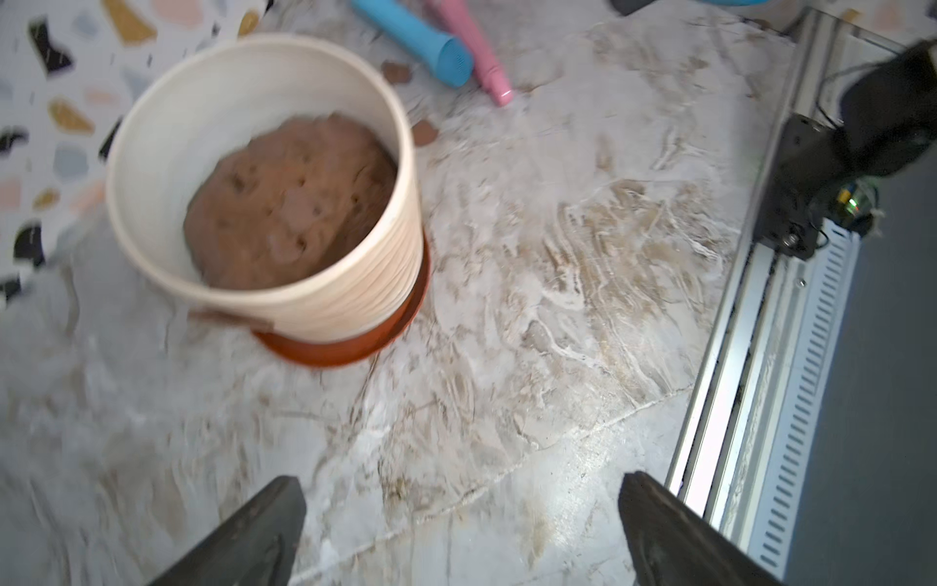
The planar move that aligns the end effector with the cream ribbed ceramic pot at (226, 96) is 191 mm left and 109 mm up.
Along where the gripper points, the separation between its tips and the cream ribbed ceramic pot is 246 mm.
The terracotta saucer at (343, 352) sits 288 mm from the gripper's fingertips.
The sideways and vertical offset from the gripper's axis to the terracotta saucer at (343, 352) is 128 mm left and 114 mm down.
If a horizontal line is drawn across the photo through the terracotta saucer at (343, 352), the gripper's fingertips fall below it.
